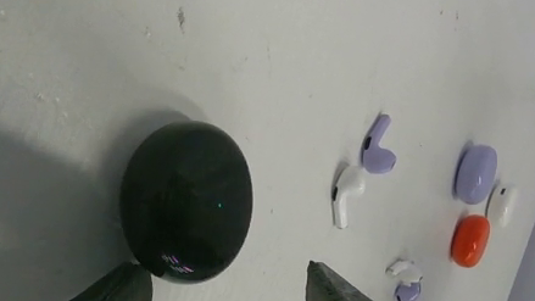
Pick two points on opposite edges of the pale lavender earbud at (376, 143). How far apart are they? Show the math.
Physical span ≈ 2.7 cm
Opposite edges: (374, 123), (380, 173)
Apparent span = √((380 - 374)² + (173 - 123)²) = 50 px
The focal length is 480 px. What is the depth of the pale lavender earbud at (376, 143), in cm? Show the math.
Distance = focal length × physical span / apparent span = 480 × 2.7 / 50 = 25.9 cm
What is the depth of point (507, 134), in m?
0.48
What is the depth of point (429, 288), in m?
0.41
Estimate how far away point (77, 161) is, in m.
0.13
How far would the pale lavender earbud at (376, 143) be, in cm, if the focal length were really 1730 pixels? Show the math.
Distance = focal length × physical span / apparent span = 1730 × 2.7 / 50 = 93.4 cm
